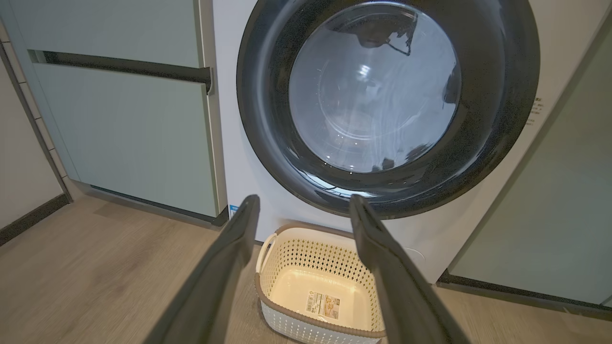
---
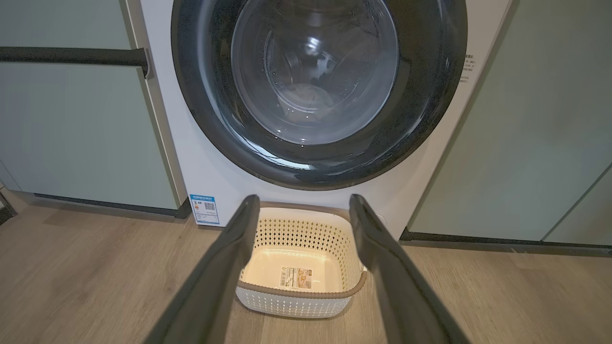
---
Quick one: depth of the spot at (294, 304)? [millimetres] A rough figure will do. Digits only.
443

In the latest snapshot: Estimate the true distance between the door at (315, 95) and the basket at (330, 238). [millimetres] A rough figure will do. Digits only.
371

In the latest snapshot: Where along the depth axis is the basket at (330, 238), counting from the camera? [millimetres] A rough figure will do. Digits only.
621

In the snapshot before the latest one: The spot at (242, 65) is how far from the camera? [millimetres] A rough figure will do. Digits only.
388

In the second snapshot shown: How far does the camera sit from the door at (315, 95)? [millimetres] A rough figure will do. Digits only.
457

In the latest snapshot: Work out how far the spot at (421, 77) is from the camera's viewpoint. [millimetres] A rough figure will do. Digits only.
373

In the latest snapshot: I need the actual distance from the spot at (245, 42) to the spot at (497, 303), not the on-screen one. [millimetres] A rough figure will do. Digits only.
827

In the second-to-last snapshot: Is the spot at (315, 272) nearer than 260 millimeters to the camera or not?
nope

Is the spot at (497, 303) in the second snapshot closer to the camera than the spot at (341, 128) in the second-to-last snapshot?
nope

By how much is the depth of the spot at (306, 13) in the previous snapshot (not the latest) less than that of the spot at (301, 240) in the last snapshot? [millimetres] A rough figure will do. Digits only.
288

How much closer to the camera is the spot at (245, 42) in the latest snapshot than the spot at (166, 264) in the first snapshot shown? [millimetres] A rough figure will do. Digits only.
228

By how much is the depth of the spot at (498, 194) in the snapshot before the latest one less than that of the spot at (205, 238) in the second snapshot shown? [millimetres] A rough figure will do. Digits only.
234

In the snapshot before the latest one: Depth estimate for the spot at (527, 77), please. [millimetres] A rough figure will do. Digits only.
306

